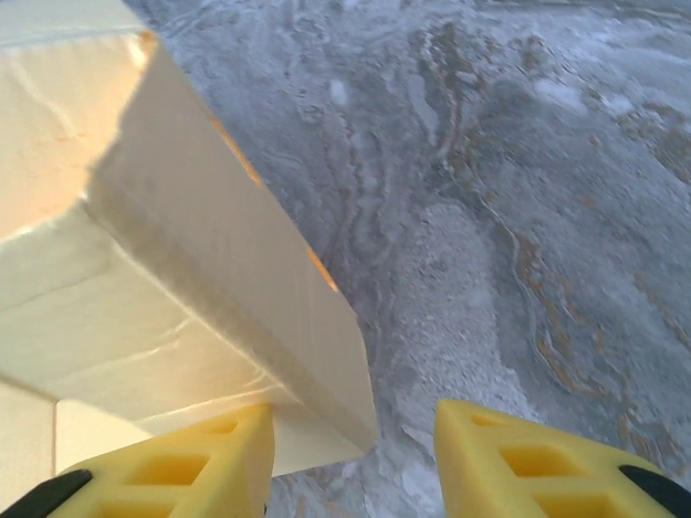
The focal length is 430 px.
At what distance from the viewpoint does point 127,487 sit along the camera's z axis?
0.061 meters

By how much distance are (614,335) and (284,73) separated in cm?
31.7

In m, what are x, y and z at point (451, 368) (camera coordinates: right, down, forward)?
(0.052, 0.053, 0.210)

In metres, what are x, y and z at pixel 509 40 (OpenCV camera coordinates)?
(0.111, -0.148, 0.289)

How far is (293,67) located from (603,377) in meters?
0.324

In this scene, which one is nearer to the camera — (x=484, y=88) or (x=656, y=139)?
(x=656, y=139)

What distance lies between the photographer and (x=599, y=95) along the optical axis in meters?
0.245

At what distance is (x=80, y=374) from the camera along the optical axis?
0.259 feet

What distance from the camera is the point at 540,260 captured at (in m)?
0.216

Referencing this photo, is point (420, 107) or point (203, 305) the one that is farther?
point (420, 107)

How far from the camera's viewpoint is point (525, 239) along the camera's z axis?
0.735 ft

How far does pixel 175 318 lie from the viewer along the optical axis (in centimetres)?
7.0

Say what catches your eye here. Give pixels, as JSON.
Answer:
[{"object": "box", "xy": [249, 271]}]

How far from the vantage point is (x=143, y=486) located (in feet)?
0.201

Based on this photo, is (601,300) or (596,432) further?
(601,300)

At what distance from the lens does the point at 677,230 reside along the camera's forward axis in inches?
7.77

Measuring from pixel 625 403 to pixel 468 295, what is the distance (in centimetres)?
8.1

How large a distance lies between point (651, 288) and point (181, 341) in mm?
202
